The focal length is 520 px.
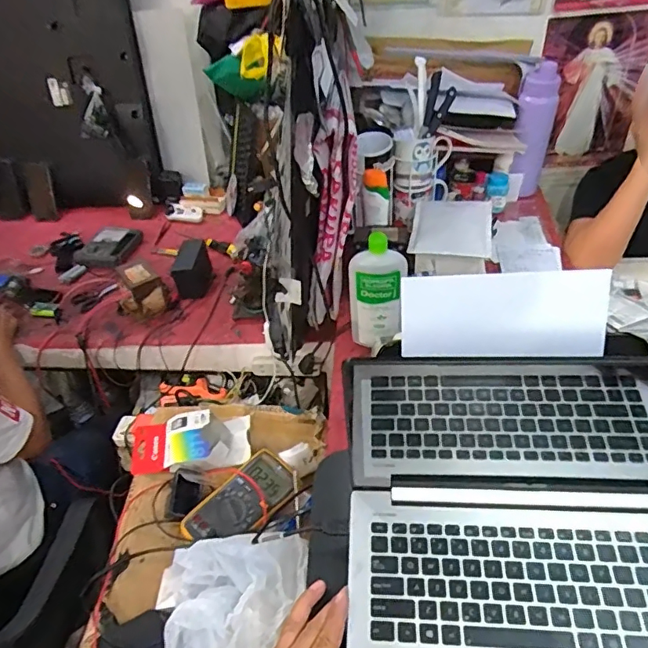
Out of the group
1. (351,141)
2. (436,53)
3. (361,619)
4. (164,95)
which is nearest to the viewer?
(361,619)

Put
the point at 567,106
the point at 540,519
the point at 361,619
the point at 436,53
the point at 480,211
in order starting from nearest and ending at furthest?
the point at 361,619 → the point at 540,519 → the point at 480,211 → the point at 436,53 → the point at 567,106

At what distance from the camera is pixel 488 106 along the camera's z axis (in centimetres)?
106.3

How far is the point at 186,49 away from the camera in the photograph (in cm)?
135.1

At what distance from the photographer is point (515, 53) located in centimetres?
111.7

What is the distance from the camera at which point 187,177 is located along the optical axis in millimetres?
1512

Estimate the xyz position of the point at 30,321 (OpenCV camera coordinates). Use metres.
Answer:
(-0.670, -0.004, 1.181)

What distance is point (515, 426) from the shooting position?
560 millimetres

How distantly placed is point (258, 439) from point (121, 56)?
1.008m

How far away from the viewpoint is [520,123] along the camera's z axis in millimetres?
1100

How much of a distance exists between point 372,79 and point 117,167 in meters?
0.867

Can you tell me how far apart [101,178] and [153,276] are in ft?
2.070

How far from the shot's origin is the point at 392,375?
2.014 ft

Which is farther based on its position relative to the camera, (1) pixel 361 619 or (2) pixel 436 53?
(2) pixel 436 53

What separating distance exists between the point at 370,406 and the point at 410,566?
0.585 ft

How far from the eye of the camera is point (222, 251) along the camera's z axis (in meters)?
1.295

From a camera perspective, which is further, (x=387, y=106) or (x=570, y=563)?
(x=387, y=106)

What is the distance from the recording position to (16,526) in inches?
39.80

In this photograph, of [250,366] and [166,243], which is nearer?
[250,366]

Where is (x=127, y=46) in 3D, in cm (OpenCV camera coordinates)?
(-47.4, -66.5, 128.4)

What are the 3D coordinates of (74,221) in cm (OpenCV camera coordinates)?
(-77.9, -31.8, 163.4)

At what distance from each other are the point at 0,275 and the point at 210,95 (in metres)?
0.730

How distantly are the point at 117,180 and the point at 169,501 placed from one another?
3.946 feet
